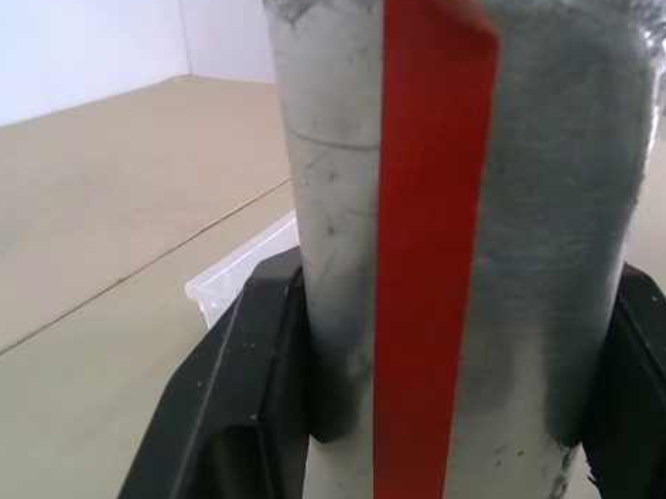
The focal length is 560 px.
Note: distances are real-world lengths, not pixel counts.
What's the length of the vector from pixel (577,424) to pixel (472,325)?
Looks like 2.7 cm.
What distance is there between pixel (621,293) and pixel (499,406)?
Close to 2.3 cm.
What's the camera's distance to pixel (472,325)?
Maybe 6.1 cm.
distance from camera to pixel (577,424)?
Roughly 7.4 cm.
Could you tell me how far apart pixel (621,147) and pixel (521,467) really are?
~4.4 cm
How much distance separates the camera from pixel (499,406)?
Its depth is about 6.7 cm.
